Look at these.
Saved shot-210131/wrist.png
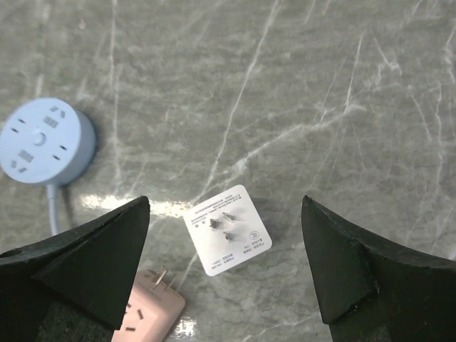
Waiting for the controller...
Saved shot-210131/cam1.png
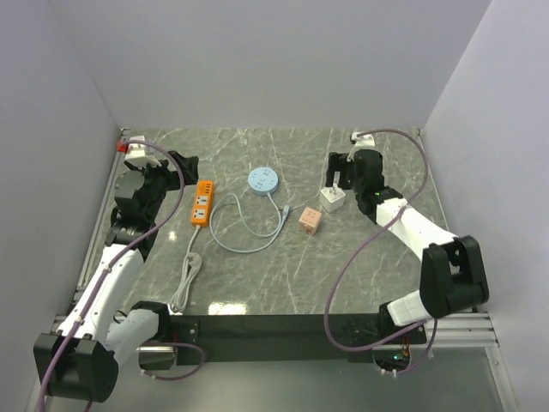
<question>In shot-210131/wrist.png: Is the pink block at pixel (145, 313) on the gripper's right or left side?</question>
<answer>I'd say left.</answer>
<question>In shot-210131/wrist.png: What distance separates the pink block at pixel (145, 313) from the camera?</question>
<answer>That's 0.228 m.</answer>
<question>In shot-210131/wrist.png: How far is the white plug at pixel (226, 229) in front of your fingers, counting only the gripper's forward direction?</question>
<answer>0.030 m from the fingertips.</answer>
